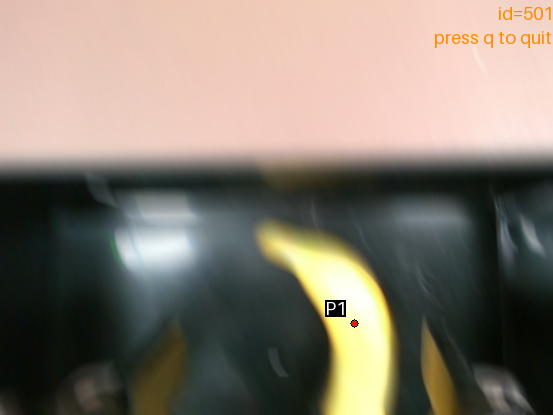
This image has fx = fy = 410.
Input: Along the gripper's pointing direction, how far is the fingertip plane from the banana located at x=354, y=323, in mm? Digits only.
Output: 67
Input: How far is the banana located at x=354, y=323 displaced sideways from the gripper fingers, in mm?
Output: right: 24
